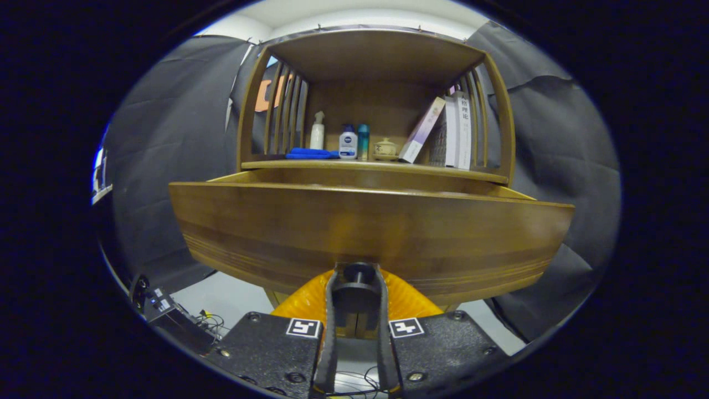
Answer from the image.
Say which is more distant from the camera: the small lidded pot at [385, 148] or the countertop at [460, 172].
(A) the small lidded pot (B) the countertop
A
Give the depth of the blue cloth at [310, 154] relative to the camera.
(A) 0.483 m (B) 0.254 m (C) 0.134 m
A
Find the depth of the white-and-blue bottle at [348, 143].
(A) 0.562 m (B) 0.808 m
A
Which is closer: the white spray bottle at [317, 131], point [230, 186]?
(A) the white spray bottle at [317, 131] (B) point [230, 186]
B
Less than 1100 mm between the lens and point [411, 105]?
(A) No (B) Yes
B
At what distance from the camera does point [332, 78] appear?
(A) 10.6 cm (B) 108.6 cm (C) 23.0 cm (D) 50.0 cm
D
